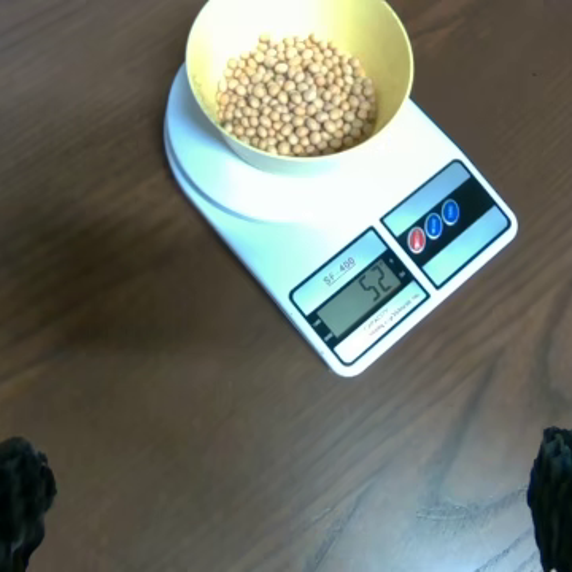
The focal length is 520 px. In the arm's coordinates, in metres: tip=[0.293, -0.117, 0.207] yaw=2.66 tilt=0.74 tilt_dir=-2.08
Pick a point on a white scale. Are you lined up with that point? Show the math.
White scale: pixel (361, 239)
Going straight down, the gripper lands at: (280, 447)
Gap right in the image ≈ 0.046 m
Gap up in the image ≈ 0.120 m
Image right, in the arm's axes = (cos(yaw), sin(yaw)) = (cos(2.66), sin(2.66)) = (-0.886, 0.463)
Image up, in the arm's axes = (-sin(yaw), cos(yaw)) = (-0.463, -0.886)
Move = gap right × image right + gap up × image up = 0.046 × (-0.886, 0.463) + 0.120 × (-0.463, -0.886) = (-0.096, -0.085) m
New position = tip + move = (0.293, -0.117) + (-0.096, -0.085) = (0.197, -0.202) m
Distance to move = √((-0.096)² + (-0.085)²) = 0.128 m
Lined up (within 0.02 m)? 0.128 ≥ 0.02, so no
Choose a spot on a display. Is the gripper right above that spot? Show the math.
Display: pixel (369, 291)
Going straight down, the gripper lands at: (280, 447)
Gap right in the image ≈ 0.051 m
Gap up in the image ≈ 0.089 m
Image right, in the arm's axes = (cos(yaw), sin(yaw)) = (cos(2.66), sin(2.66)) = (-0.886, 0.463)
Image up, in the arm's axes = (-sin(yaw), cos(yaw)) = (-0.463, -0.886)
Move = gap right × image right + gap up × image up = 0.051 × (-0.886, 0.463) + 0.089 × (-0.463, -0.886) = (-0.086, -0.055) m
New position = tip + move = (0.293, -0.117) + (-0.086, -0.055) = (0.207, -0.172) m
Distance to move = √((-0.086)² + (-0.055)²) = 0.102 m
Lined up (within 0.02 m)? 0.102 ≥ 0.02, so no
